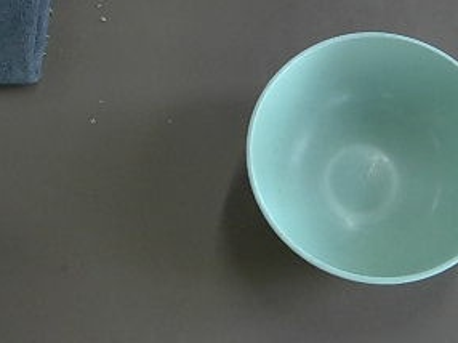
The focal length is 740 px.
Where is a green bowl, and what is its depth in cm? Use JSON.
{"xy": [378, 156], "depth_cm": 42.7}
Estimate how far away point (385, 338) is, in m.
0.405
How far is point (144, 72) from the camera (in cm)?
45.8
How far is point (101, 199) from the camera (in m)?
0.433
